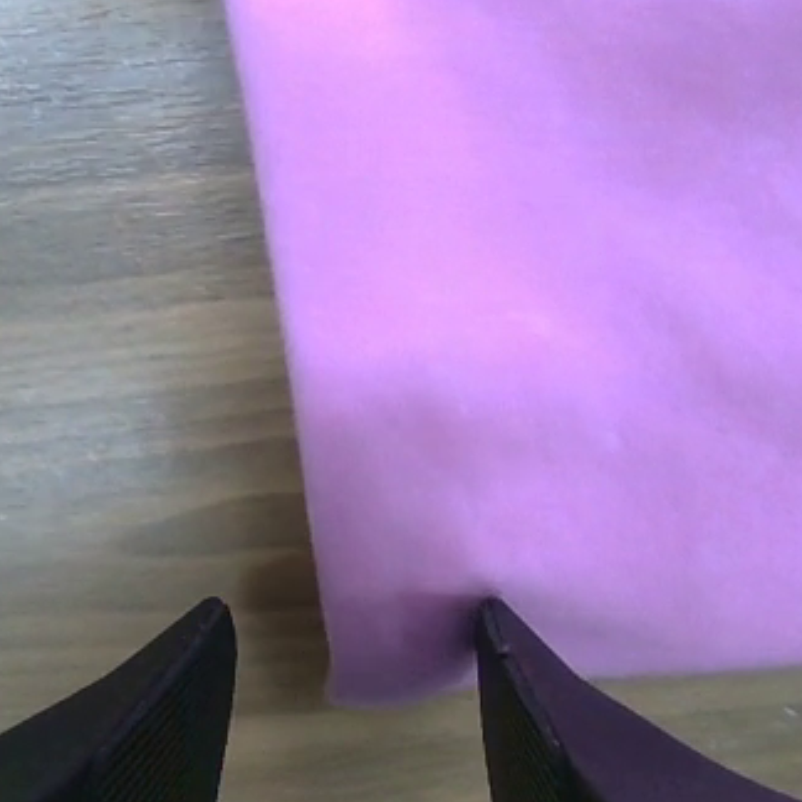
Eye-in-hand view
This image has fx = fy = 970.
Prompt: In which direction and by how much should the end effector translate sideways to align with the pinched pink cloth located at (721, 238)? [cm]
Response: I need to move sideways to line up with the pinched pink cloth located at (721, 238), and the move is 5.5 centimeters to the right.

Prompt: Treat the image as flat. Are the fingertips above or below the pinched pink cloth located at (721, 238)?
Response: In the image, the fingertips are below the pinched pink cloth located at (721, 238).

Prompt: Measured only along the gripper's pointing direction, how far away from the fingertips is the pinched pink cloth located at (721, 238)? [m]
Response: Measured along the approach axis, the fingertips are short of the pinched pink cloth located at (721, 238) by 0.038 meters.

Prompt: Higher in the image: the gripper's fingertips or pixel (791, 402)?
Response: In the image, pixel (791, 402) appears higher than the gripper's fingertips.

